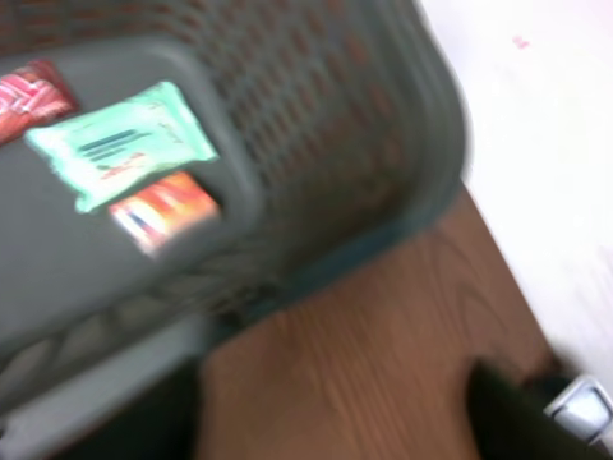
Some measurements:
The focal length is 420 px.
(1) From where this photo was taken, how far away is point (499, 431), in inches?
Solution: Estimated at 2.6 inches.
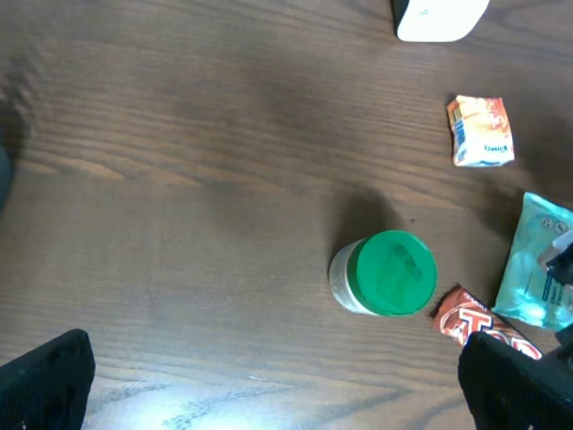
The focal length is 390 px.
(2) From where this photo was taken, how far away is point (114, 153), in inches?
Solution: Estimated at 14.5 inches.
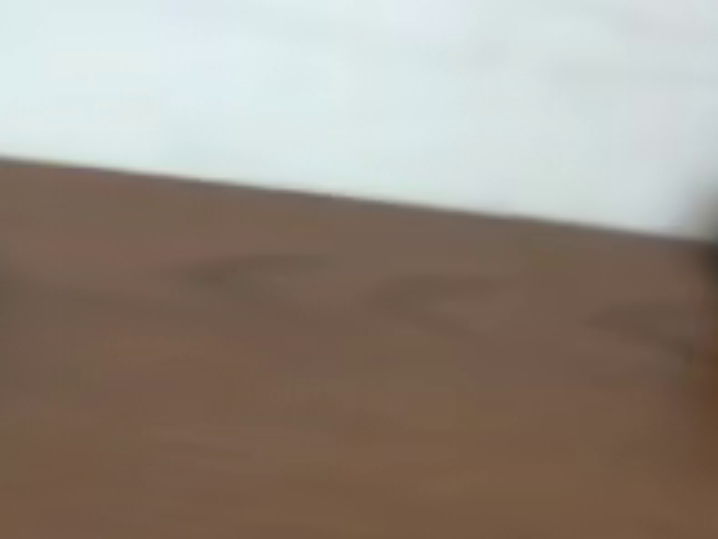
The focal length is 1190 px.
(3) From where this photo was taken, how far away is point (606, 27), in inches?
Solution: Estimated at 23.2 inches.
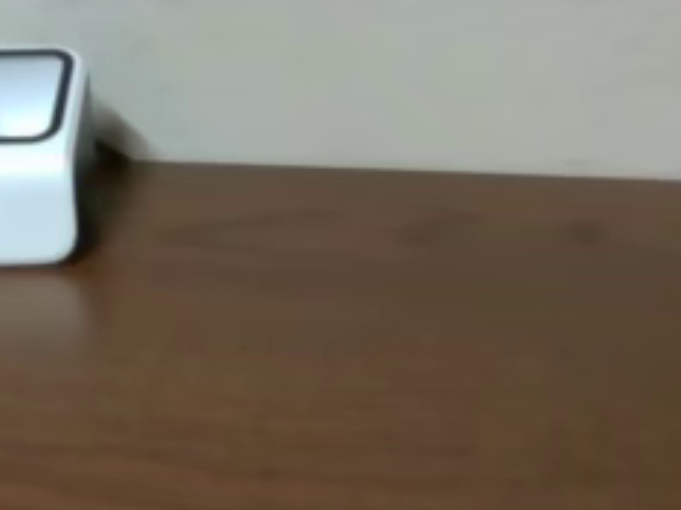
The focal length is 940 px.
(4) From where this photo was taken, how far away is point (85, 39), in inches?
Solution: Estimated at 23.4 inches.
